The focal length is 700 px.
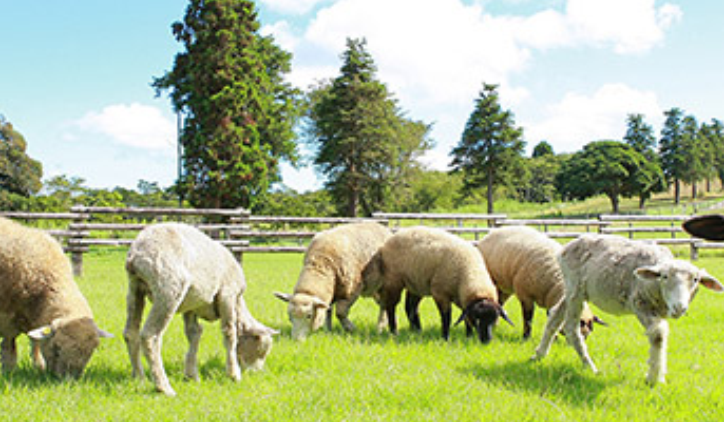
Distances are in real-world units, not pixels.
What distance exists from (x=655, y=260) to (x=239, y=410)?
163 inches

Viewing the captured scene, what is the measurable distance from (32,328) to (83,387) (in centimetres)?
115

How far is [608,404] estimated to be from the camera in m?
5.80

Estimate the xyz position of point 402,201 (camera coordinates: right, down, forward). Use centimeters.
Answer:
(281, -73, 4819)

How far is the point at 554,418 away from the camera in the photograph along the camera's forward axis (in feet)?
17.1

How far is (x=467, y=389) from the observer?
6.10 m

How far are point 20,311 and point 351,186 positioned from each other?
128 feet

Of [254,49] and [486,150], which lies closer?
[254,49]

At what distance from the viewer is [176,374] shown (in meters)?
6.92

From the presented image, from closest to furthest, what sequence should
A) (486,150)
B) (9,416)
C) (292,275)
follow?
(9,416) → (292,275) → (486,150)

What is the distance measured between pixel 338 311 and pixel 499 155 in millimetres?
47756

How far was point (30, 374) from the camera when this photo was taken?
6.63 metres

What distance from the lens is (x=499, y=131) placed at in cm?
5586

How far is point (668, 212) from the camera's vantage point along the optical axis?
209 feet

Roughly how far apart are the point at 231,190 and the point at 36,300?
1080 inches

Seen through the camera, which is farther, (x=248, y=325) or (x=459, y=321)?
(x=459, y=321)

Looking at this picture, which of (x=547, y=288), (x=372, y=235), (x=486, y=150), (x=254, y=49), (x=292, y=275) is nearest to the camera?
(x=547, y=288)

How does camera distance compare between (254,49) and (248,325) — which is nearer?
(248,325)

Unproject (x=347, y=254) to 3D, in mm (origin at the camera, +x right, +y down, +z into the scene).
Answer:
(-201, 599, 10132)

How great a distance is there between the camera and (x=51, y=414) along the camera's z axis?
17.3ft

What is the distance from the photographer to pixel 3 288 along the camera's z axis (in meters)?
6.85

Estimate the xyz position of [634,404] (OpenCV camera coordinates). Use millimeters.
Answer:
(2206, 1545, 5752)

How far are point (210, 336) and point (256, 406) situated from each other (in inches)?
137
